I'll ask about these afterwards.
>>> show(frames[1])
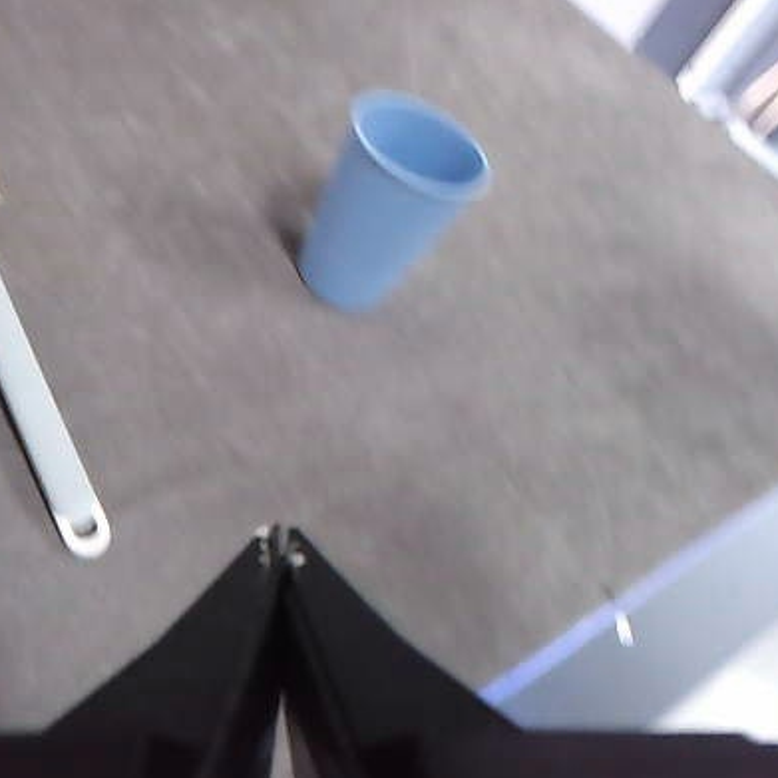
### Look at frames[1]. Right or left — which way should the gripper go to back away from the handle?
Right.

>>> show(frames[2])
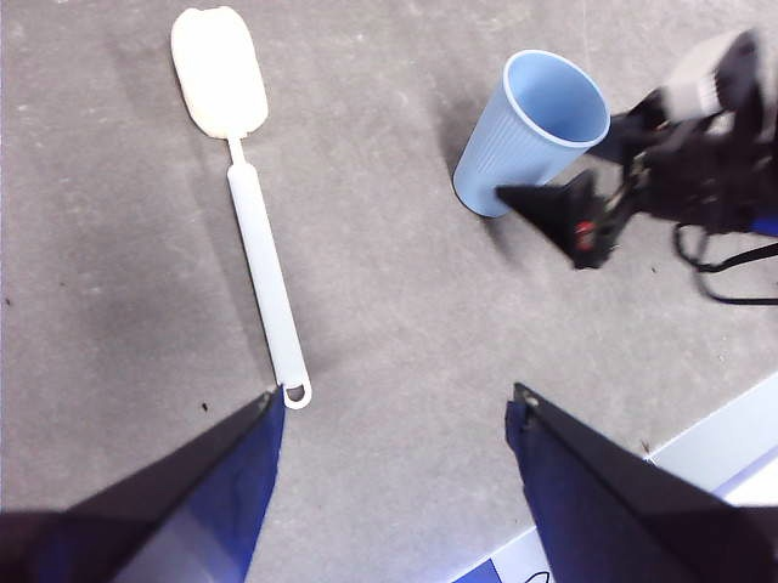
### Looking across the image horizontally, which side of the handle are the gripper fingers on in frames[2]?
Right.

